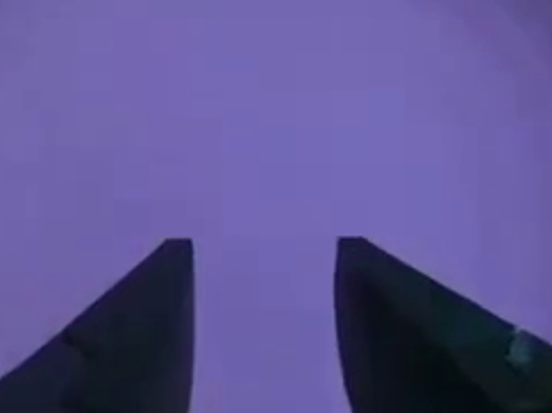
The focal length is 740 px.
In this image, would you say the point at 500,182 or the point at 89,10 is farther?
the point at 500,182

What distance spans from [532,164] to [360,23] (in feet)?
0.204

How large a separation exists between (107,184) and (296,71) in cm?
5.6

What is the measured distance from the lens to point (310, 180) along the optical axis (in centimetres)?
19.2

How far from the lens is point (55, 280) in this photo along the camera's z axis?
0.175 metres

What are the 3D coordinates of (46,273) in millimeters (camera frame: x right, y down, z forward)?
(-55, 16, 174)

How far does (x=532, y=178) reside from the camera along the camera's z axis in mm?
210

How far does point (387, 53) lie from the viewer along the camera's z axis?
19.5 cm

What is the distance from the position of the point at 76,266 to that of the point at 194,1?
7.2 centimetres

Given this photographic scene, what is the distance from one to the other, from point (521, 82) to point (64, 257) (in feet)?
0.427

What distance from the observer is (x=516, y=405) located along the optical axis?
0.065 m

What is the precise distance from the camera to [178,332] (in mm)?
81

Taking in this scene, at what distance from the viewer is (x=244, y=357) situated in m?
0.192

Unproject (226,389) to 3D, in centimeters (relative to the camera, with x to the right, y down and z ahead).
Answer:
(-1.3, 4.5, 18.8)

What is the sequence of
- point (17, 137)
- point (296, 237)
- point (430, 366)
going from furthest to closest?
point (296, 237), point (17, 137), point (430, 366)

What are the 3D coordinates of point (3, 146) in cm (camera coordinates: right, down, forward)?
(-6.5, -1.4, 16.9)

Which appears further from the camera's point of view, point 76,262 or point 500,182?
point 500,182

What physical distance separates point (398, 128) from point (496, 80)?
0.031m

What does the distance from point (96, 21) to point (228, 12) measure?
1.30 inches

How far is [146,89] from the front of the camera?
6.99 inches

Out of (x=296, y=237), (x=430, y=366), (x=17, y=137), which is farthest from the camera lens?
(x=296, y=237)

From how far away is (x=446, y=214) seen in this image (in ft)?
0.671

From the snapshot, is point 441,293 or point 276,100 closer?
point 441,293
